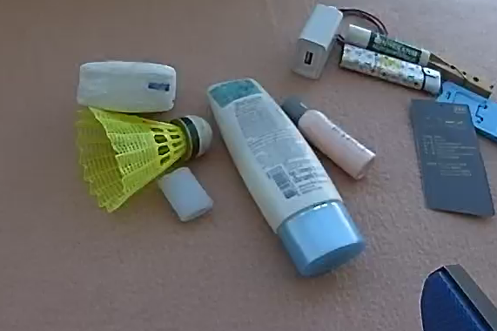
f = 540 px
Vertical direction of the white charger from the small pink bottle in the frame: up
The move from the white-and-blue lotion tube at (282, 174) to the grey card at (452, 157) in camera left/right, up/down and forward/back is 13 centimetres right, 0 centimetres up and 4 centimetres forward.
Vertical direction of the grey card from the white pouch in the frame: down
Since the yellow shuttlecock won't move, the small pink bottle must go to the left in the image to meet it.
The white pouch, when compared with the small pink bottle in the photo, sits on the left.
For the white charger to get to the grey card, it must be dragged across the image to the right.
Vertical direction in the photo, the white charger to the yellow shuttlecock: down.
